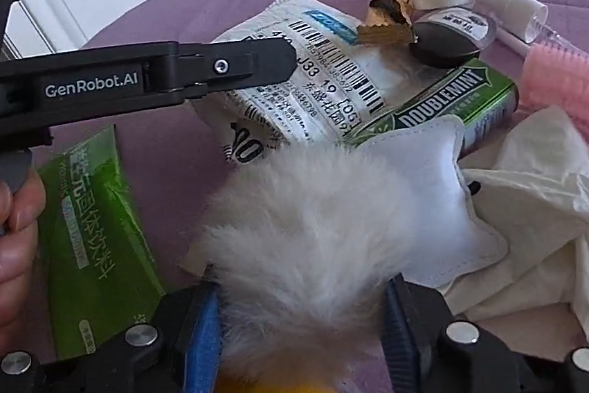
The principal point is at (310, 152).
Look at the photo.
Estimate where the green wrapper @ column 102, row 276 is relative to the camera in 3D, returning x, y, z in inches with axes x right, y down, z forward.

-3.3, 2.1, 6.4

If the camera's axes are x right, y down, z forward, what are the coordinates of the white fluffy ball relative to the camera, in inches?

0.1, 0.8, 4.2

